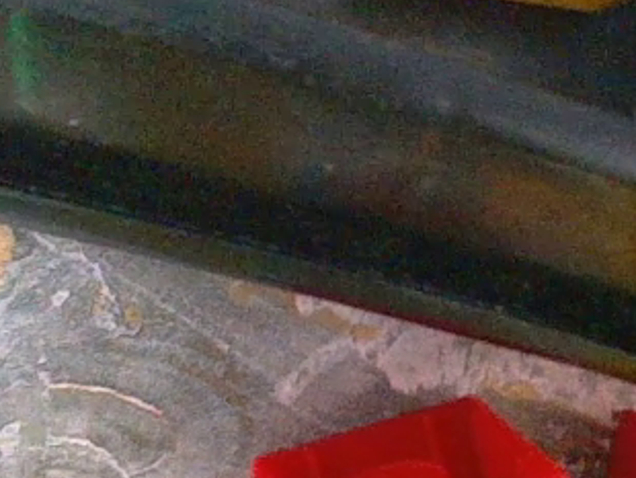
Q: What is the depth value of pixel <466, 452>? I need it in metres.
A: About 0.096 metres
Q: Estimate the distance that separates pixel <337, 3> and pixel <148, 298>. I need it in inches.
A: About 1.7 inches
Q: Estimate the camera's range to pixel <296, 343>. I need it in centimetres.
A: About 10.4 centimetres
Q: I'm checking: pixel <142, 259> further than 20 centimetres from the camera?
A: No
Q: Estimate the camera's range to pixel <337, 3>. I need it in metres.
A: About 0.100 metres
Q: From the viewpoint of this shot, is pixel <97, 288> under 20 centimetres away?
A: Yes
